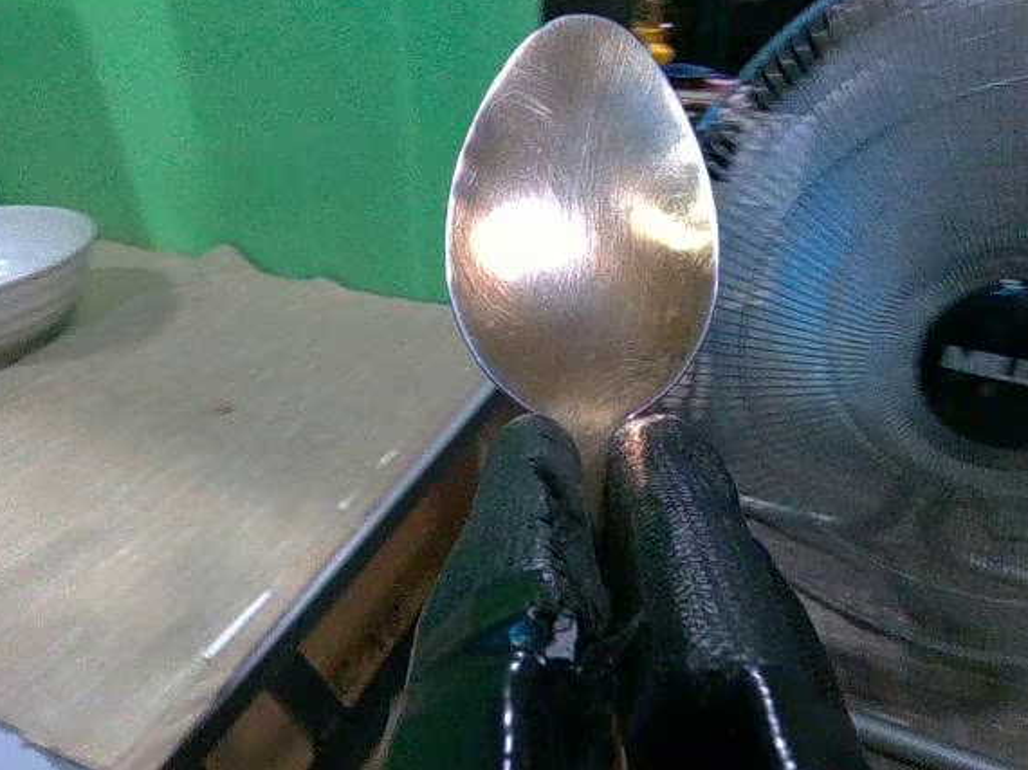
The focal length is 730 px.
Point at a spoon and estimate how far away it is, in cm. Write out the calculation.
Location: (581, 237)
Edges: (492, 378), (672, 95)
Size in pixels = sqrt((672 - 492)^2 + (378 - 95)^2) = 335 px
Physical size ≈ 5.5 cm
Distance from the camera = focal length * physical size / size in pixels = 730 * 5.5 / 335 = 12.0 cm
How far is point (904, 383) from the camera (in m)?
0.404
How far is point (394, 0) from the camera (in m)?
0.378
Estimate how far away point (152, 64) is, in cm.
47.1
